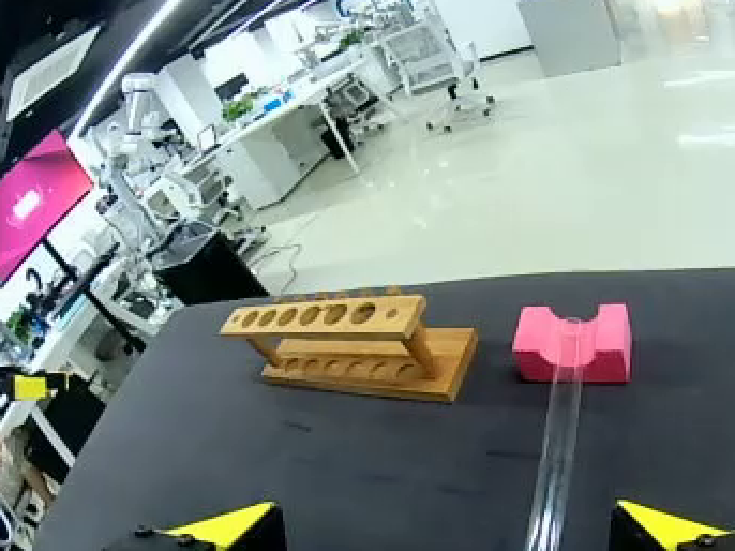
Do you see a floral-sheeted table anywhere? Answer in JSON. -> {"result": false}
From the camera's viewpoint, is the pink block closer in than point (146, 256)? Answer in JSON. -> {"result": true}
is point (129, 299) further away than 1.9 m from cam
Answer in JSON. -> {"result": true}
